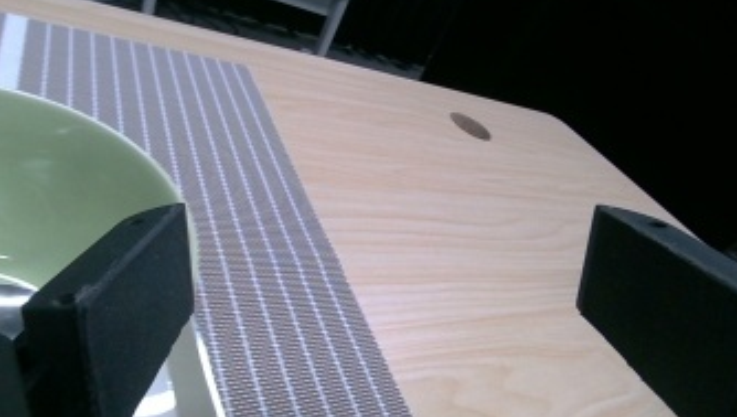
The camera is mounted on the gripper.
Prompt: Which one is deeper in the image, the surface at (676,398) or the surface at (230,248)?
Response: The surface at (230,248).

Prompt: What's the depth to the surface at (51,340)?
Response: Roughly 5.9 cm.

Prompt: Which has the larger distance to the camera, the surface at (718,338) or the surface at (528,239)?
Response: The surface at (528,239).

